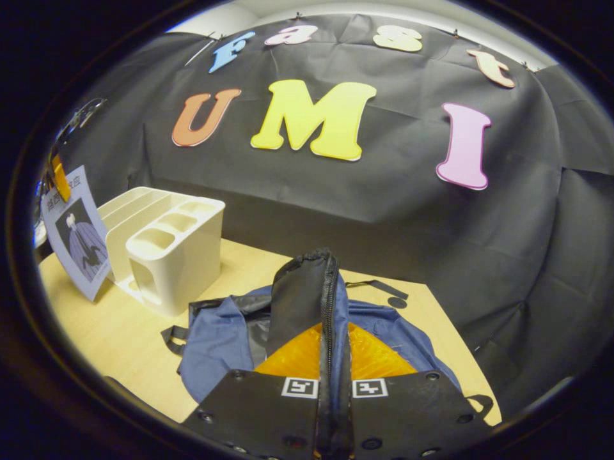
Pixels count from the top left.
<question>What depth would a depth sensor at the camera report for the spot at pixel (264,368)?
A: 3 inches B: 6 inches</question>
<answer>A: 3 inches</answer>
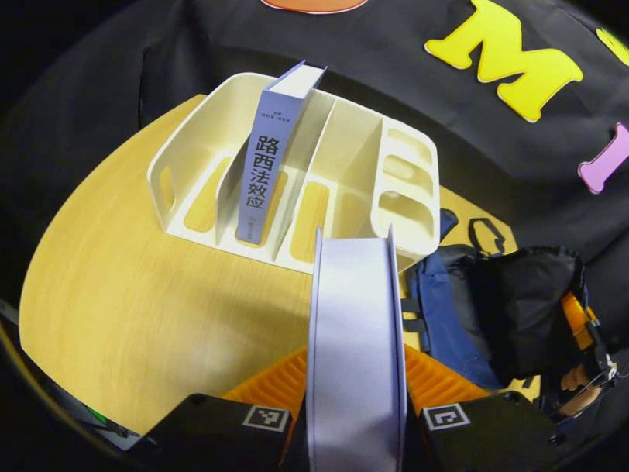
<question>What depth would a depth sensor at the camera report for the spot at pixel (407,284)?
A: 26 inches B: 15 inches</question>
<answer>B: 15 inches</answer>
